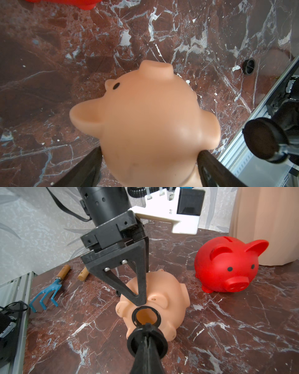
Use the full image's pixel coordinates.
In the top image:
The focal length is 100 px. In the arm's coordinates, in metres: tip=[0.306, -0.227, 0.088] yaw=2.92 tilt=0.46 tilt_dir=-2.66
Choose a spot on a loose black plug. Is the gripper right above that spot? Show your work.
Loose black plug: pixel (248, 66)
Going straight down, the gripper lands at: (131, 118)
Gap right in the image ≈ 0.270 m
Gap up in the image ≈ 0.079 m
Image right, in the arm's axes = (cos(yaw), sin(yaw)) = (cos(2.92), sin(2.92)) = (-0.976, 0.220)
Image up, in the arm's axes = (-sin(yaw), cos(yaw)) = (-0.220, -0.976)
Move = gap right · image right + gap up · image up = 0.270 · (-0.976, 0.220) + 0.079 · (-0.220, -0.976) = (-0.281, -0.018) m
New position = tip + move = (0.306, -0.227) + (-0.281, -0.018) = (0.025, -0.245) m
Distance to move = √((-0.281)² + (-0.018)²) = 0.282 m
Lined up (within 0.02 m)? 0.282 ≥ 0.02, so no
